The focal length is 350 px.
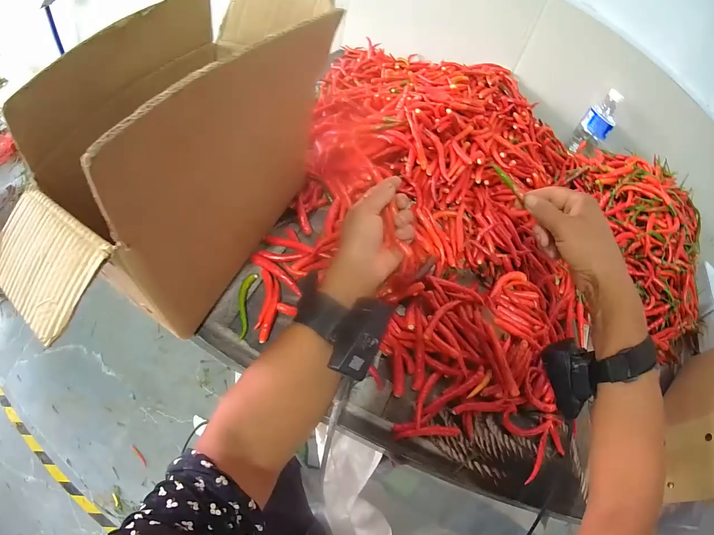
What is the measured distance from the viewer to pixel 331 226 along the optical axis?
1.359 ft

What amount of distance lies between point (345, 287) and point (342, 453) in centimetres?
20.0

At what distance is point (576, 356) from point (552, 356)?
22 mm

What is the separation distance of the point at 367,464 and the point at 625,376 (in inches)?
11.77

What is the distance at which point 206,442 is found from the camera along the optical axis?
23.8 centimetres

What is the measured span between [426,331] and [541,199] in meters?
0.18

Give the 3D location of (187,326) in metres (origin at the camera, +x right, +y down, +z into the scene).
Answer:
(-0.170, 0.058, 0.315)

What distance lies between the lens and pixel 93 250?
17.4 centimetres

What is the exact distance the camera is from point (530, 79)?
83.7 cm

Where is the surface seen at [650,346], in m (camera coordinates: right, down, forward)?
(0.239, 0.062, 0.201)

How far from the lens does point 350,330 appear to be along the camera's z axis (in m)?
0.30

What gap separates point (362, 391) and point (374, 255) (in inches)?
5.53

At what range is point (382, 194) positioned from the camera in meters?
0.36

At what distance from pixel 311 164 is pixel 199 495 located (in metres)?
0.41

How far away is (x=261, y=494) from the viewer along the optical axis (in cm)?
23.5

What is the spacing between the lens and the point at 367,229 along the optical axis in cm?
34.3

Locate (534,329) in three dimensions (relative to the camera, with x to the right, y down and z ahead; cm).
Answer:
(22.7, 7.9, 39.8)

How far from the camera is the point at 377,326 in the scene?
0.30m

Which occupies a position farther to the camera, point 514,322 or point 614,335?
point 514,322
